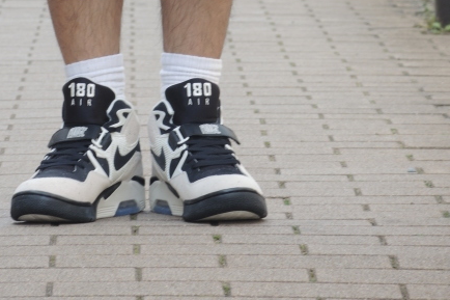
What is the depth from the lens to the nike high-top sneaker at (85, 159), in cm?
640.0
